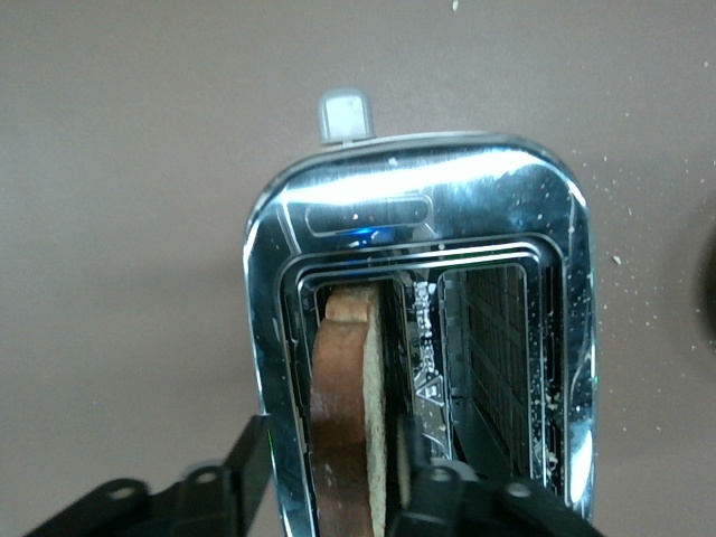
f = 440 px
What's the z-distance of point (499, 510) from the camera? 4.1 in.
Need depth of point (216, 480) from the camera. 4.5 in.
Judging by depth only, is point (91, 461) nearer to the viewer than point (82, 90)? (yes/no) No.
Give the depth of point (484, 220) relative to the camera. 6.9 in.
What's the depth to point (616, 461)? 15.8 in.
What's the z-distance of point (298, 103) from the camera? 13.3 in.
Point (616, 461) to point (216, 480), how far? 16.5 in.
